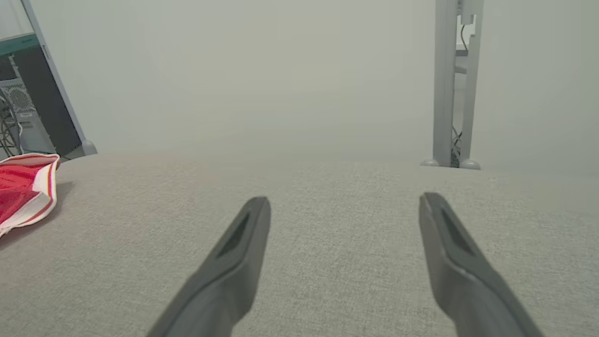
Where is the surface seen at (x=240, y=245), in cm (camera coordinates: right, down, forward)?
(-1.4, 1.8, 8.9)

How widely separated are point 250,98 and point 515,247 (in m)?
0.66

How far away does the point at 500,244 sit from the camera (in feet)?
0.88

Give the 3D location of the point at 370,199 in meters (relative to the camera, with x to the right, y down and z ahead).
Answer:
(0.068, 0.031, 0.356)

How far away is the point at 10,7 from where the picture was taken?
2336mm

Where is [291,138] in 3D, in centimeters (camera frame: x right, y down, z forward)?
(-1.7, -6.5, 82.6)

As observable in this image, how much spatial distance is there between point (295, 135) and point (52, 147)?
1.45 metres

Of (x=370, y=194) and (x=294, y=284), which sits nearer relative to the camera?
(x=294, y=284)

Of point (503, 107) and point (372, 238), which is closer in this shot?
point (372, 238)

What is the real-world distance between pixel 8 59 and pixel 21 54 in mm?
68

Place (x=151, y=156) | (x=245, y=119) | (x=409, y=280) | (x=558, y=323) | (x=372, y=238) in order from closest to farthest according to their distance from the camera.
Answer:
1. (x=558, y=323)
2. (x=409, y=280)
3. (x=372, y=238)
4. (x=151, y=156)
5. (x=245, y=119)

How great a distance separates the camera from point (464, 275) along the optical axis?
73 millimetres

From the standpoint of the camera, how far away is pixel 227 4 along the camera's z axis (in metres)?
0.75

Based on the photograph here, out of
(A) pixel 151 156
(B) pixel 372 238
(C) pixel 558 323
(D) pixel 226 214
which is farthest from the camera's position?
(A) pixel 151 156

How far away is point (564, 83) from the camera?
554 millimetres

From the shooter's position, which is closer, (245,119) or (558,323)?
(558,323)

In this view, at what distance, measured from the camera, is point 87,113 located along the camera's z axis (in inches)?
42.07

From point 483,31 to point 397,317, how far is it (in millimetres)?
531

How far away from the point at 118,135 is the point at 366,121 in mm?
704

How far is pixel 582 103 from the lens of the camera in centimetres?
55.5

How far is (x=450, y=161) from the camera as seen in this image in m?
0.71

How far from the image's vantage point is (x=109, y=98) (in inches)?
39.65

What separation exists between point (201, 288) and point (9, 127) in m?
2.10
